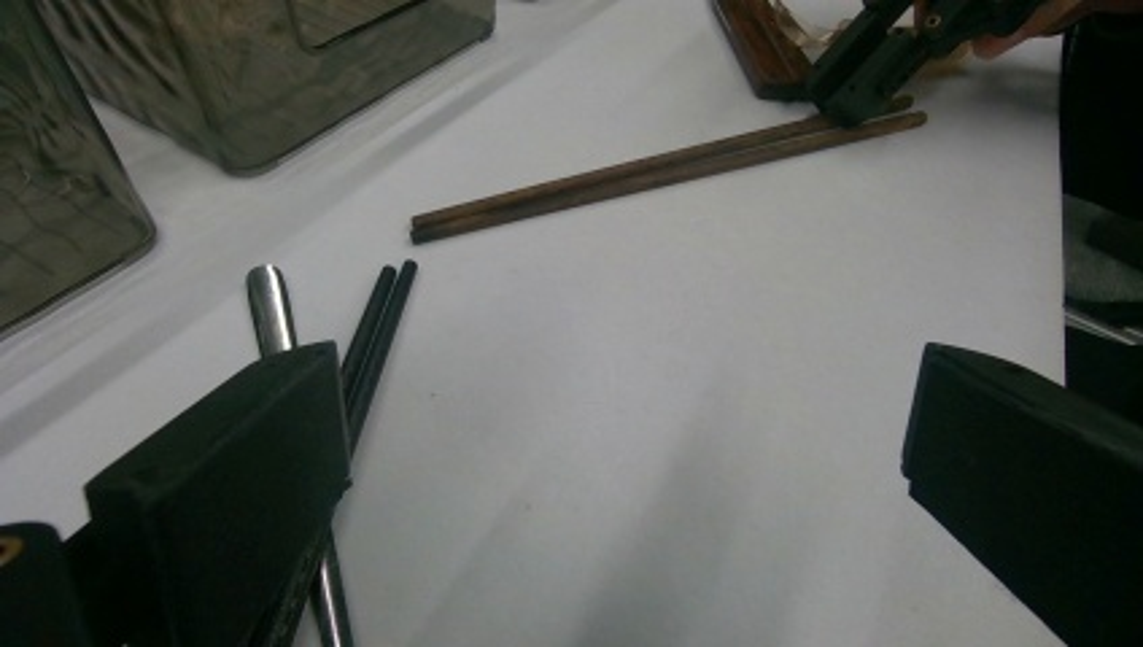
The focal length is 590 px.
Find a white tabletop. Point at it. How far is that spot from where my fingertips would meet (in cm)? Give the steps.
Where the fingertips would meet: at (621, 363), depth ≈ 11.4 cm
White tabletop: at (648, 405), depth ≈ 16.2 cm
Forward = object depth - fingertip depth = 16.2 - 11.4 = 4.8 cm
Right of the fingertips ≈ 1.2 cm
Down from the fingertips ≈ 1.5 cm
Distance = sqrt(forward^2 + right^2 + down^2) = sqrt(4.8^2 + 1.2^2 + 1.5^2) = 5.2 cm
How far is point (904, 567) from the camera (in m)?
0.142
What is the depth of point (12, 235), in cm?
14.1
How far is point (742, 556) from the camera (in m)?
0.139
